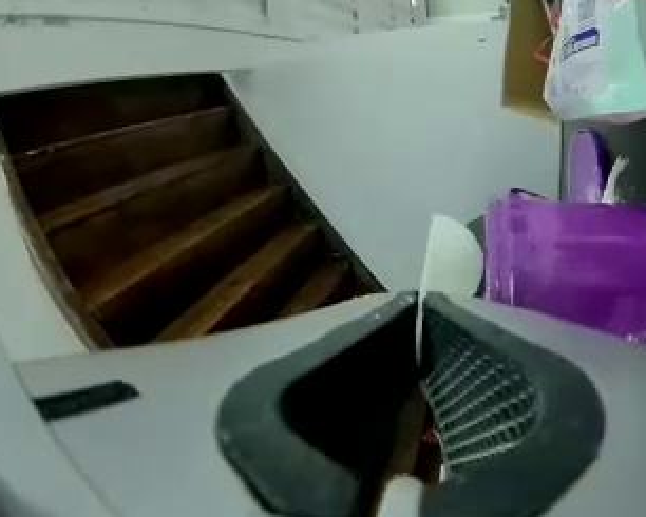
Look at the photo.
Prompt: How far from the camera would you say point 245,89 is? (Unit: m) Use a full sentence.
Response: The distance from the camera to point 245,89 is 1.73 meters.

Prompt: How far from the camera would you say point 600,9 is? (Unit: m) Use a full sentence.
Response: The distance from the camera to point 600,9 is 0.13 meters.

Prompt: How far from the camera would you say point 345,224 is? (Unit: m) Use a full sentence.
Response: The distance from the camera to point 345,224 is 1.86 meters.

Prompt: How far from the camera would you say point 199,243 is? (Unit: m) Use a full sentence.
Response: The distance from the camera to point 199,243 is 1.34 meters.

Prompt: How far from the camera would you say point 376,58 is? (Unit: m) Use a full sentence.
Response: The distance from the camera to point 376,58 is 1.40 meters.

